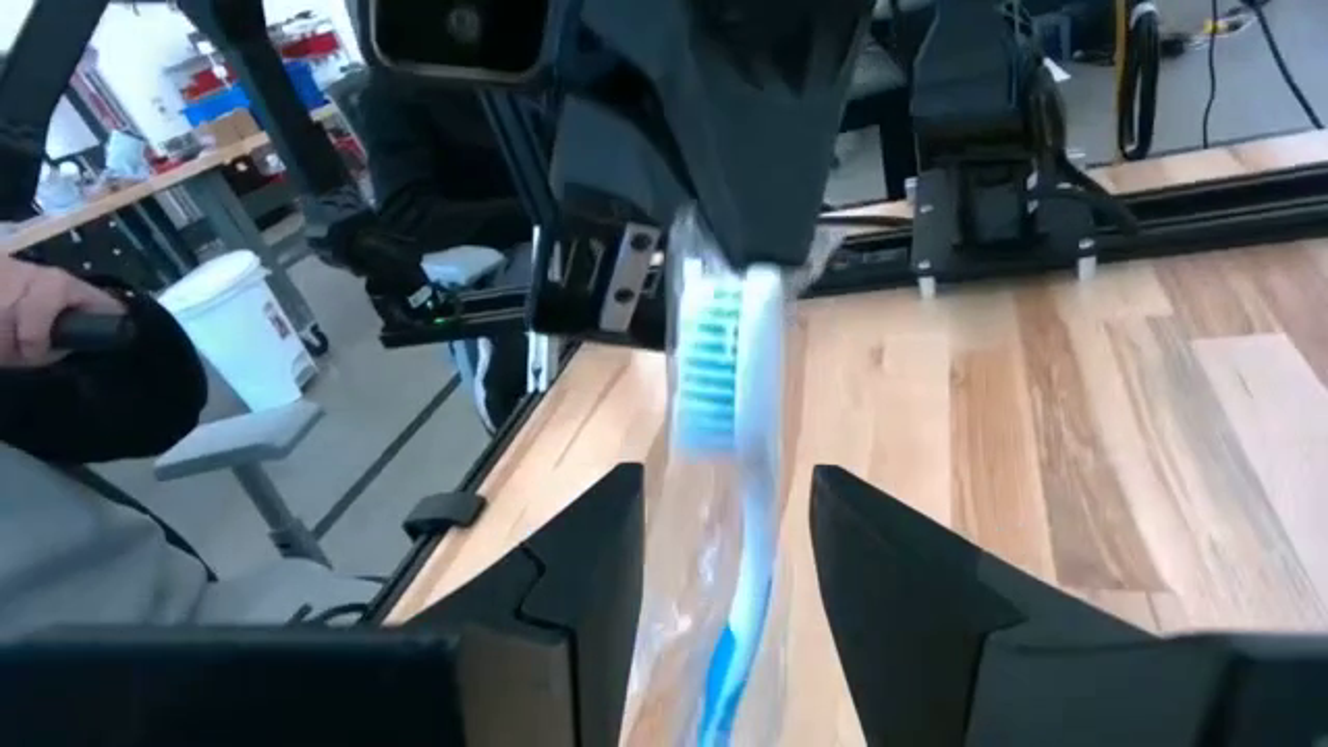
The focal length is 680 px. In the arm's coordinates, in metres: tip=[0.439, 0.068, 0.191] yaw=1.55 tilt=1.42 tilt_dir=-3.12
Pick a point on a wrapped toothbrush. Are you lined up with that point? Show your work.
Wrapped toothbrush: at (721, 521)
Where the gripper would land if lowered vertically: (729, 490)
Error right in the image ≈ -0.003 m
Error up in the image ≈ -0.001 m
Image right, in the arm's axes = (cos(yaw), sin(yaw)) = (cos(1.55), sin(1.55)) = (0.021, 1.000)
Image up, in the arm's axes = (-sin(yaw), cos(yaw)) = (-1.000, 0.021)
Move = error right · image right + error up · image up = -0.003 · (0.021, 1.000) + (-0.001) · (-1.000, 0.021) = (0.001, -0.003) m
New position = tip + move = (0.439, 0.068) + (0.001, -0.003) = (0.440, 0.065) m
Length of the move = √(0.001² + (-0.003)²) = 0.003 m
Lined up (within 0.02 m)? 0.003 < 0.02, so yes
